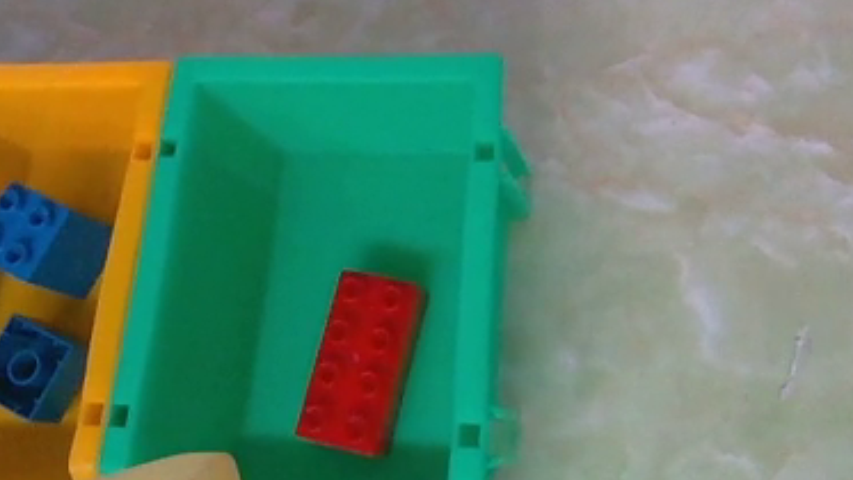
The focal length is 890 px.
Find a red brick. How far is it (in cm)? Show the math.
Location: (362, 364)
Edges: (340, 448), (383, 277)
Span in the image = √((383 − 340)² + (448 − 277)²) = 176 px
Actual span ≈ 6.3 cm
Depth = focal length × actual span / span in the image = 890 × 6.3 / 176 = 31.9 cm
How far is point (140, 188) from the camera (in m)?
0.305
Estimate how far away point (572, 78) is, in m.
0.381
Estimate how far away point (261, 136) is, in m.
0.361
